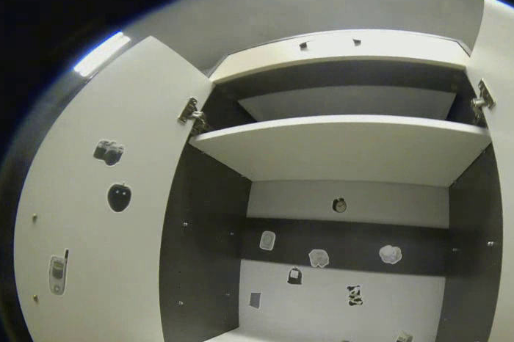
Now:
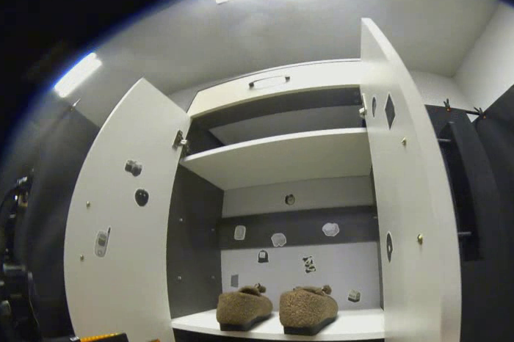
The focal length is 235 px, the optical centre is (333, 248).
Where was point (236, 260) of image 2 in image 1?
[259, 274]
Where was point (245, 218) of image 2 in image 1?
[277, 222]
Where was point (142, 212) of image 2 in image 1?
[121, 219]
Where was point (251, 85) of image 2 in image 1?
[303, 46]
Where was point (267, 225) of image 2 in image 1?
[305, 236]
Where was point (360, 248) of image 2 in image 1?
[424, 283]
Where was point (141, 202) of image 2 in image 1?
[118, 205]
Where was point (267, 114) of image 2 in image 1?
[323, 86]
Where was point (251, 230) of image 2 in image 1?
[283, 239]
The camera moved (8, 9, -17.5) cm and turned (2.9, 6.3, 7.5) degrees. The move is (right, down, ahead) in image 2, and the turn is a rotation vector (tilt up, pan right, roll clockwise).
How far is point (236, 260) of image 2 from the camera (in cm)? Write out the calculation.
Match in image 1: (259, 274)
Lens distortion: too large to triangulate
Estimated depth ≈ 71.4 cm
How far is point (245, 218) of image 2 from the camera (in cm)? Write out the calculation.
Match in image 1: (277, 222)
Lens distortion: too large to triangulate
Estimated depth ≈ 72.8 cm
